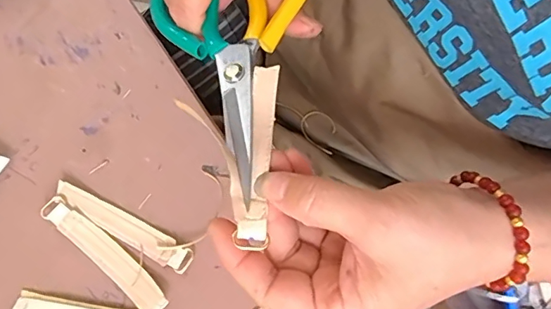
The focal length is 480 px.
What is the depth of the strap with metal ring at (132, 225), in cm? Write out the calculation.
Edge pixels: (57, 194), (190, 262)
Actual span ≈ 9.9 cm
Apparent span = √((190 - 57)² + (262 - 194)²) = 149 px
Distance = focal length × actual span / apparent span = 480 × 9.9 / 149 = 31.9 cm
